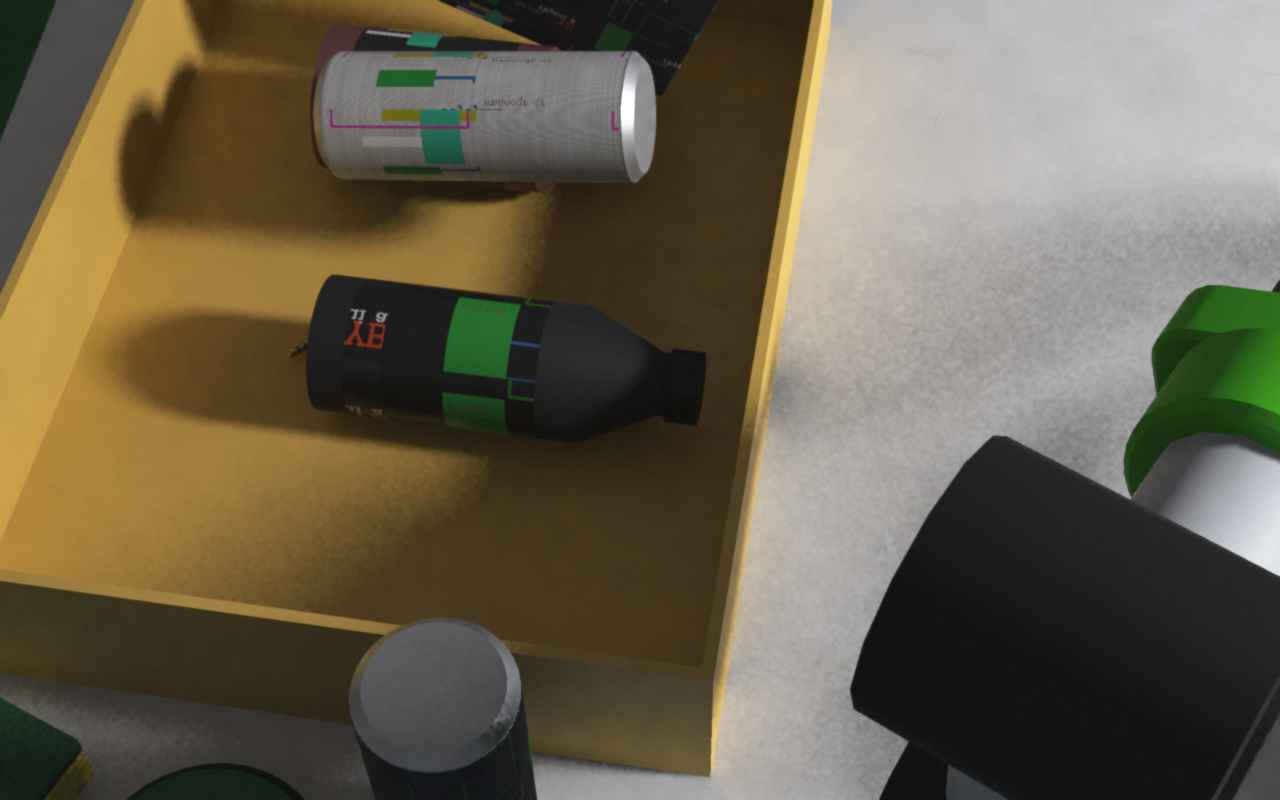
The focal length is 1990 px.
(1) Does the gap between the lens and the bottle seen at <490, 362> exceed 100 centimetres? Answer yes or no.
Solution: no
(2) Is the spot at pixel <179, 11> more in the foreground than the spot at pixel <90, 671>? Answer yes or no.
Solution: no
(3) Estimate how far from the lens the can seen at <486, 116> is. Roughly is fine. Tell me briefly.
Solution: 80 centimetres from the camera.
(4) please estimate depth for the spot at pixel <32, 78>
Roughly is fine. Tell me briefly.
Solution: The camera is 95 centimetres from the spot at pixel <32, 78>.
(5) How far is it from the can seen at <486, 116> over to the bottle seen at <490, 362>? Roughly is fine. Tell me briefly.
Solution: approx 10 centimetres
(6) From the camera, how far is the spot at pixel <955, 777>? Roughly is fine. Tell me briefly.
Solution: Approximately 49 centimetres.
(7) How do the spot at pixel <292, 491> and the spot at pixel <1043, 32> compare, which is closer to the camera? Tell me briefly.
Solution: The spot at pixel <292, 491> is closer.
(8) I need the actual distance from the spot at pixel <90, 671> to the spot at pixel <32, 78>, not the on-screen one. Roughly is fine. Tell me briefly.
Solution: 34 centimetres or so.
